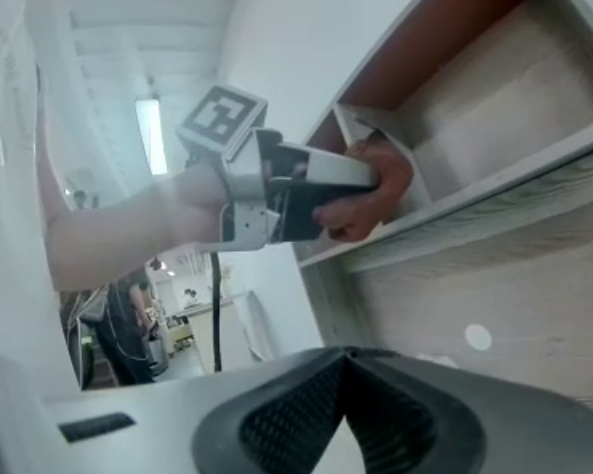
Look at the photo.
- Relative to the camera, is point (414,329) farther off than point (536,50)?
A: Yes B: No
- A
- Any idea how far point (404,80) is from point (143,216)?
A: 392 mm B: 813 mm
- A
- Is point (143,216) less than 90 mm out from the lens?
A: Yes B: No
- B
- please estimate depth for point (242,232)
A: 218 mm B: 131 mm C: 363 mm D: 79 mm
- A
